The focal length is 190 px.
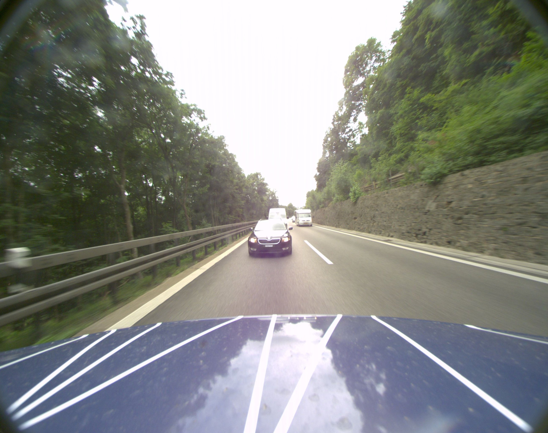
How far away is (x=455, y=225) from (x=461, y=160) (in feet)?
10.1

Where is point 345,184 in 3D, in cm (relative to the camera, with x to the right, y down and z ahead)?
(741, -360, 2020)

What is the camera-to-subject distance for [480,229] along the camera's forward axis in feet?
21.3

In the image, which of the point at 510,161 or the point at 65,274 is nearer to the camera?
the point at 65,274

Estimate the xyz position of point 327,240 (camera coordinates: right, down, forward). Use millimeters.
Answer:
(3354, 1419, 12285)

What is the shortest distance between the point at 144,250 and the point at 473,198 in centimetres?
1088

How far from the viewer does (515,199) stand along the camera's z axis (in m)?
5.73

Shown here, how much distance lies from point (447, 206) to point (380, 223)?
5.01 m

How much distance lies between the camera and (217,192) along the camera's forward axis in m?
26.9

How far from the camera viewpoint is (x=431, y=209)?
8.81 meters

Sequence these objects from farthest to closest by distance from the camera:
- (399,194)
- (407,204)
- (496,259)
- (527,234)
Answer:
(399,194) > (407,204) > (496,259) > (527,234)

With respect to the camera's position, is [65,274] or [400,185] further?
[400,185]

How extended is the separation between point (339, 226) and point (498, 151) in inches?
589

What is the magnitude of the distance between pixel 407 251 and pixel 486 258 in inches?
92.8

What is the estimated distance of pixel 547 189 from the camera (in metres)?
5.07

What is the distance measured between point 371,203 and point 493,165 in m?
8.13

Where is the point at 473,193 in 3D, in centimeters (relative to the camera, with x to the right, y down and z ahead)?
(723, -90, 702)

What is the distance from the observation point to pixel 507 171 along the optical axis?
610 centimetres

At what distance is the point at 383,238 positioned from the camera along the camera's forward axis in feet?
39.5

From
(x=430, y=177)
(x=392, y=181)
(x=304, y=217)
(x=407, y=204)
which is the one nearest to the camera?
(x=430, y=177)

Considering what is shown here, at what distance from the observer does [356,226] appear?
16.6 meters

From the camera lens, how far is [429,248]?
8393mm
